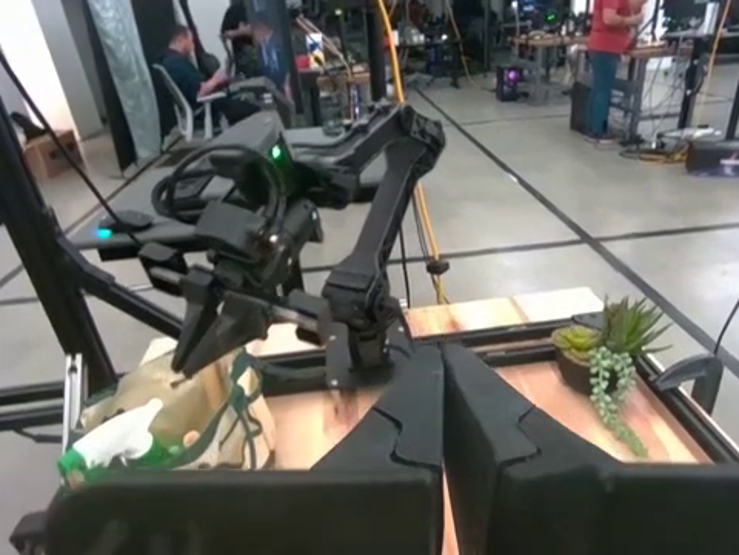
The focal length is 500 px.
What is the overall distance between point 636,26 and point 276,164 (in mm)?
4948

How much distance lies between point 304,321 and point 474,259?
8.409 feet

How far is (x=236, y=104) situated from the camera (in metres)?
4.112

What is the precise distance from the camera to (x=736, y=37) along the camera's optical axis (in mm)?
3711

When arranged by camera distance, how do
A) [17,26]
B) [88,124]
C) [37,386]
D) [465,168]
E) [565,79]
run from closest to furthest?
[37,386] < [465,168] < [17,26] < [88,124] < [565,79]

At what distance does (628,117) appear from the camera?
454.9 centimetres

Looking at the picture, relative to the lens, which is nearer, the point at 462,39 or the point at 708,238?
the point at 708,238

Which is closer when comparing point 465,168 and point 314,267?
point 314,267

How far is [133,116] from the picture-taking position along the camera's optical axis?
4.903 m

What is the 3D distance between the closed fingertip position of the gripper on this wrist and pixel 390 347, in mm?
594

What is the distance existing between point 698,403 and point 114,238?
1120 mm

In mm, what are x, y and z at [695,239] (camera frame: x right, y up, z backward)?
(1922, 222, -2841)

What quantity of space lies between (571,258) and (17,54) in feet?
18.129

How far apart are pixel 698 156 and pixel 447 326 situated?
398.9 centimetres

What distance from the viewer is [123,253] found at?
1.111m

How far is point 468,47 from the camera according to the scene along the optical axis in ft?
22.327

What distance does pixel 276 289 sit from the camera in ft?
1.491

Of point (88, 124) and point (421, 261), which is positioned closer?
point (421, 261)

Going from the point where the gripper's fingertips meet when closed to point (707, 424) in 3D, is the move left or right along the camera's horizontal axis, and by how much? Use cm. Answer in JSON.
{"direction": "right", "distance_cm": 38.0}

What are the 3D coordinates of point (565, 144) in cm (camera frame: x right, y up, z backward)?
(193.4, 130.9, -481.5)

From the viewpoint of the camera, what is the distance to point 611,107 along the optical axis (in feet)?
15.851

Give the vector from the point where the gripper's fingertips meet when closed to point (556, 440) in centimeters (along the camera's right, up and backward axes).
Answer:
(0.9, -0.2, 4.5)

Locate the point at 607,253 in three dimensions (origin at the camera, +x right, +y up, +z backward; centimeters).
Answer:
(136.5, 13.6, -279.2)

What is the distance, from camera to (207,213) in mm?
418

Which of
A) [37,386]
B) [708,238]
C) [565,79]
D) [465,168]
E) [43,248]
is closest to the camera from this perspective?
[43,248]

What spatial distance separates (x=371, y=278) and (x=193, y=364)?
0.915 feet

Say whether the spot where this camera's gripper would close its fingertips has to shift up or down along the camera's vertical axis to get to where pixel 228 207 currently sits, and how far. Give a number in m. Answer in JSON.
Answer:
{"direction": "up", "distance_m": 0.077}
